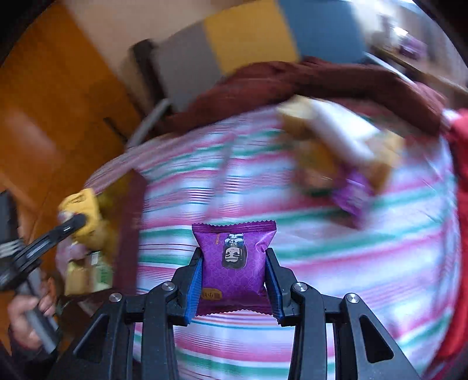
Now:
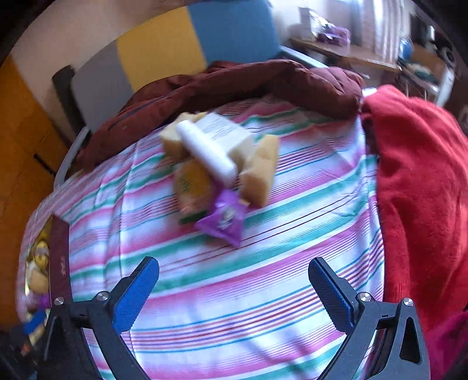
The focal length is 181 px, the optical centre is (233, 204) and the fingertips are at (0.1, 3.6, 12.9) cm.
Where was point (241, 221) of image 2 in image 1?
[366, 203]
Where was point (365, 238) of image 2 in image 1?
[448, 244]
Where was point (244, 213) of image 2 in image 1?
[366, 197]
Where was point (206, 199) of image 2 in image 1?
[330, 178]
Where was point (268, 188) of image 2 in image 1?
[386, 179]
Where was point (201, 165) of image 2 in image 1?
[328, 146]
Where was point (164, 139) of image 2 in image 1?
[286, 115]
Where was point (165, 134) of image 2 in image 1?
[286, 110]
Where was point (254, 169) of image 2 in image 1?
[384, 159]
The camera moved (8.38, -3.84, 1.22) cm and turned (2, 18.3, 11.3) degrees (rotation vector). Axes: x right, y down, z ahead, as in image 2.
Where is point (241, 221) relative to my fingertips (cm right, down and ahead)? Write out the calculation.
Match in image 1: (366, 203)
Lens distortion: too large to triangulate
Depth by eye ≈ 20.2 cm
Right of the camera = (x − centre x) × depth / focal length = (241 − 233) × 20.2 / 181 = 0.9 cm
Down from the camera = (y − centre y) × depth / focal length = (221 − 204) × 20.2 / 181 = 1.9 cm
From the fingertips = (right, down, depth) − fingertips = (0.9, 1.9, 20.2) − (0.1, 3.6, 12.9) = (0.8, -1.7, 7.3) cm
Is that point where the fingertips would close? no
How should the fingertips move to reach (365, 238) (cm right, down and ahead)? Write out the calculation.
Match in image 1: (448, 244)
Lens distortion: too large to triangulate
Depth by eye ≈ 16.3 cm
Right of the camera ≈ 15.2 cm
Down from the camera ≈ 3.9 cm
From the fingertips = (right, down, depth) − fingertips = (15.2, 3.9, 16.3) − (0.1, 3.6, 12.9) = (15.1, 0.3, 3.4) cm
Is that point where the fingertips would close? no
